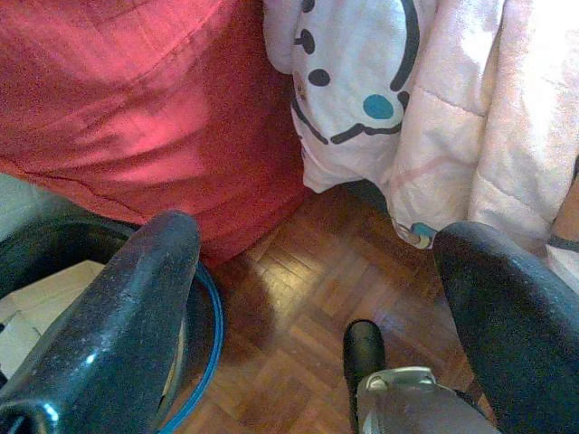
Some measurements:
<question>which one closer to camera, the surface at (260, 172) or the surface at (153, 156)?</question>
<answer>The surface at (153, 156).</answer>
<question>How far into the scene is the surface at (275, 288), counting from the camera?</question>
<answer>688 millimeters.</answer>
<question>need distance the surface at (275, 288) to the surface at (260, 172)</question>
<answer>259 millimeters.</answer>
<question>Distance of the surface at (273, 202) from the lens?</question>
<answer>599 millimeters.</answer>
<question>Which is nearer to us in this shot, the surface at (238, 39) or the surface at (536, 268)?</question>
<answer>The surface at (536, 268).</answer>
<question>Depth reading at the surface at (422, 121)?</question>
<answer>306 millimeters.</answer>
